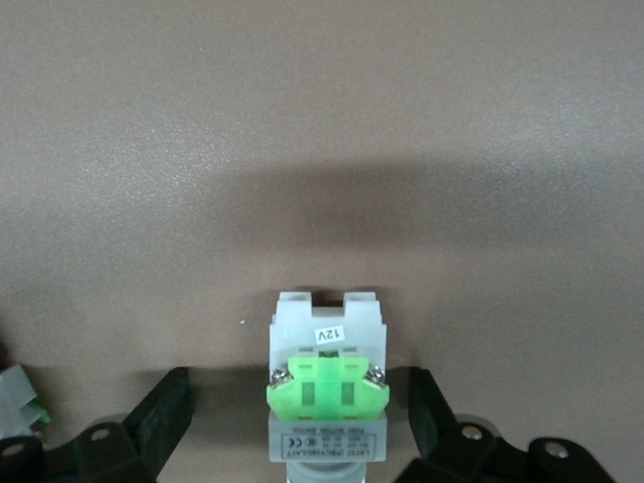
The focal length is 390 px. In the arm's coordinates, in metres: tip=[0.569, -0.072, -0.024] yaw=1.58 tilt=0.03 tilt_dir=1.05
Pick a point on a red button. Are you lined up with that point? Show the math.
Red button: at (327, 386)
Going straight down, the gripper lands at: (300, 393)
Offset right in the picture ≈ 0.010 m
Offset up in the picture ≈ 0.024 m
Picture right, in the arm's axes = (cos(yaw), sin(yaw)) = (cos(1.58), sin(1.58)) = (-0.009, 1.000)
Picture up, in the arm's axes = (-sin(yaw), cos(yaw)) = (-1.000, -0.009)
Move = offset right × picture right + offset up × picture up = 0.010 × (-0.009, 1.000) + 0.024 × (-1.000, -0.009) = (-0.024, 0.010) m
New position = tip + move = (0.569, -0.072) + (-0.024, 0.010) = (0.545, -0.062) m
Distance to move = √((-0.024)² + 0.010²) = 0.026 m
Lined up (within 0.02 m)? 0.026 ≥ 0.02, so no
